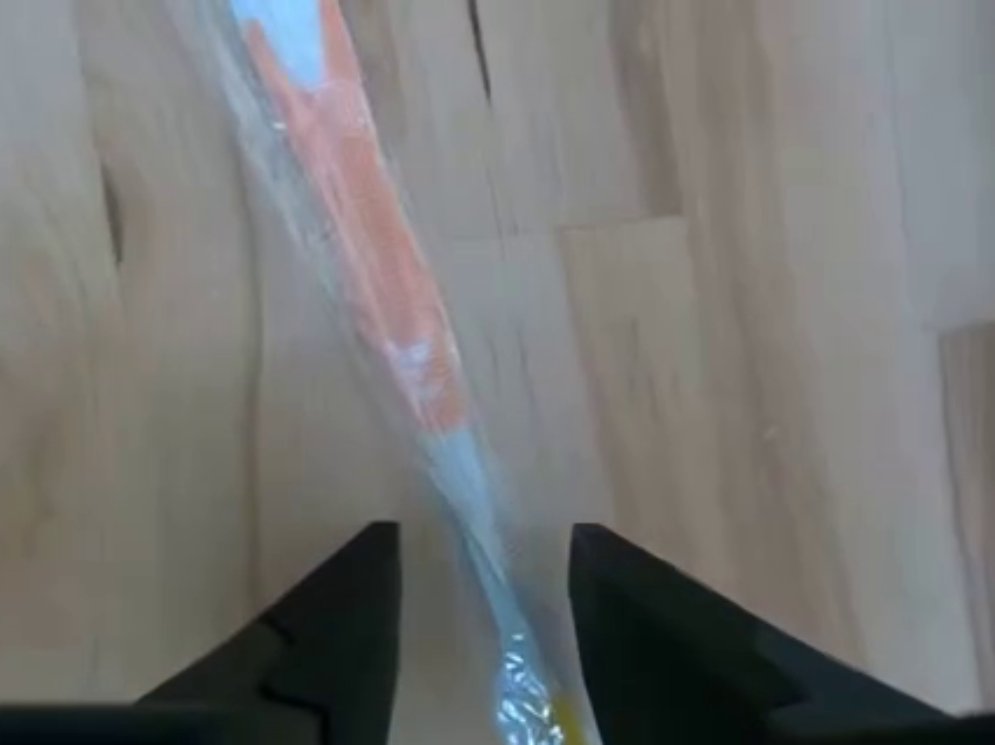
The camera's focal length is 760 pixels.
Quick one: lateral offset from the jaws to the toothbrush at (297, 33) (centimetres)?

left: 2.7 cm

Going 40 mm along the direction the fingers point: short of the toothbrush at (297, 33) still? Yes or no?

no

